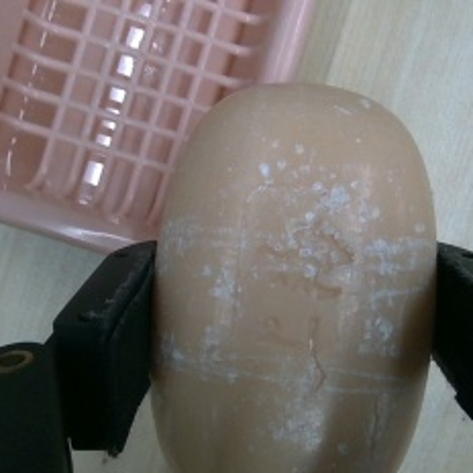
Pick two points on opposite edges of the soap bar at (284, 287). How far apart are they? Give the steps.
True size ≈ 5.0 cm
Edge pixels: (155, 282), (432, 293)
Apparent size = sqrt((432 - 155)^2 + (293 - 282)^2) = 277 px
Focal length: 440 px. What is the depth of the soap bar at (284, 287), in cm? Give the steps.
Distance = focal length * true size / apparent size = 440 * 5.0 / 277 = 7.9 cm
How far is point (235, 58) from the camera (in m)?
0.138
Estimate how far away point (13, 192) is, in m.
0.115
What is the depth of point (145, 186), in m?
0.139
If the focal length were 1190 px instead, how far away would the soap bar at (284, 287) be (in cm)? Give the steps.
Distance = focal length * true size / apparent size = 1190 * 5.0 / 277 = 21.5 cm
